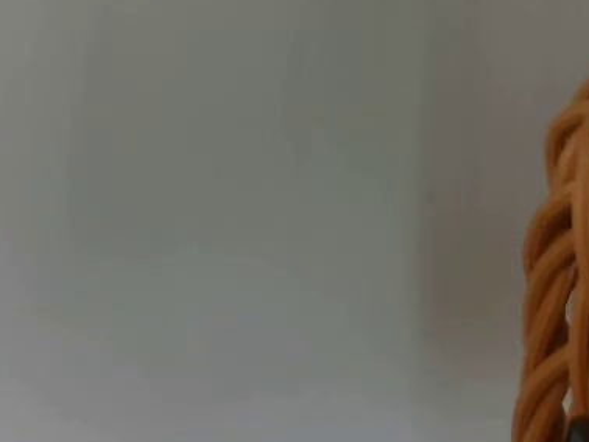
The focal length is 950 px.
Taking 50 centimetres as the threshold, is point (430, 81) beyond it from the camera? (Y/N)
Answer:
N
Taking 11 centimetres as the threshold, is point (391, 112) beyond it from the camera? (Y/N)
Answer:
Y
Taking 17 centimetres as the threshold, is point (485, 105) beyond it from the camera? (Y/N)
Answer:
Y
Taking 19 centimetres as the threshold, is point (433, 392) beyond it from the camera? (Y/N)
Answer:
Y
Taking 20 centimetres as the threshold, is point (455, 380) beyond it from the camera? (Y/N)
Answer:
Y
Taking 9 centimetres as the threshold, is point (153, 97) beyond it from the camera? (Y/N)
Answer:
Y
